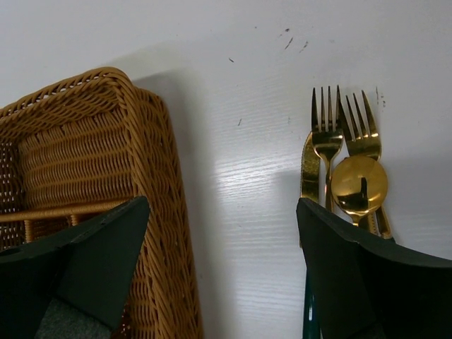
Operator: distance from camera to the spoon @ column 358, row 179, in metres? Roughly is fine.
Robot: about 0.21 metres
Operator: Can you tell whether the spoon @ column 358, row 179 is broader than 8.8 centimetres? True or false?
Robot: false
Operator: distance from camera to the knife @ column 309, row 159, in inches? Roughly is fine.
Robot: about 9 inches
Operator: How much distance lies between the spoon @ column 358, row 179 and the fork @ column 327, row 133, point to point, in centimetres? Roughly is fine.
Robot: about 4 centimetres
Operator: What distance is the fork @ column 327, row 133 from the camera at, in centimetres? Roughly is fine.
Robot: about 22 centimetres
